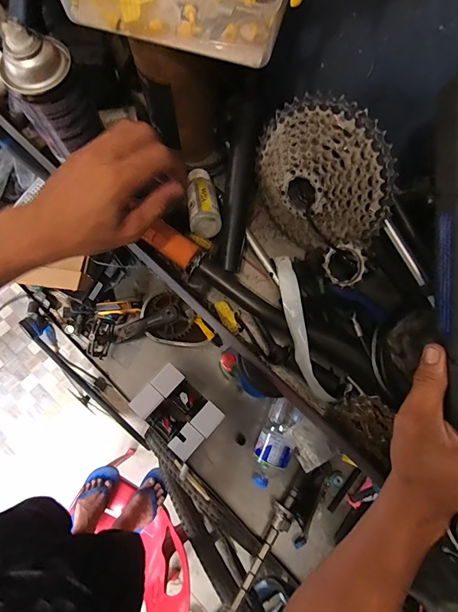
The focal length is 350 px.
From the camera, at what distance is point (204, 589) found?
4.919 feet

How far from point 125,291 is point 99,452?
101.6 centimetres

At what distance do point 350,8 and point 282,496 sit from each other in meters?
0.958

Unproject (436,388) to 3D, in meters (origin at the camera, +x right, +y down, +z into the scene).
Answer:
(0.160, 0.063, 0.267)

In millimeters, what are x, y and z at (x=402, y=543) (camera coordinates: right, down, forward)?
(143, 195, 285)

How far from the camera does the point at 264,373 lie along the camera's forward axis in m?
0.402

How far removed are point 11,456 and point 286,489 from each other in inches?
54.60

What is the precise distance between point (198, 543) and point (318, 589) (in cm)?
79.7

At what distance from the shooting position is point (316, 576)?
33.4 cm

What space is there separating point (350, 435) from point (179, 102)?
396 mm

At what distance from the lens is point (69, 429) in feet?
5.495

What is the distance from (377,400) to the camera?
35.1 cm

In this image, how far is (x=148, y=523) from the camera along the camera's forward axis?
1179 mm

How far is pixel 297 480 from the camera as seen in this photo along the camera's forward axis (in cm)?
90.5

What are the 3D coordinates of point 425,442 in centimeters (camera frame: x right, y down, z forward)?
(14.9, 10.3, 26.3)

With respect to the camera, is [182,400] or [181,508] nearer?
[182,400]

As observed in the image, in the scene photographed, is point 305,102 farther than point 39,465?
No

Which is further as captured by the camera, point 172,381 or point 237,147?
point 172,381

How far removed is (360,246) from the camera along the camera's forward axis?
35.9 centimetres

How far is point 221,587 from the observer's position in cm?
92.4

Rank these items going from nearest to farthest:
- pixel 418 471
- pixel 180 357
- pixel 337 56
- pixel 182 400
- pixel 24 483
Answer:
pixel 418 471 < pixel 337 56 < pixel 182 400 < pixel 180 357 < pixel 24 483

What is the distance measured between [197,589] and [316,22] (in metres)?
1.919

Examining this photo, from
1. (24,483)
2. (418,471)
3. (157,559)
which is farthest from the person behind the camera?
(24,483)
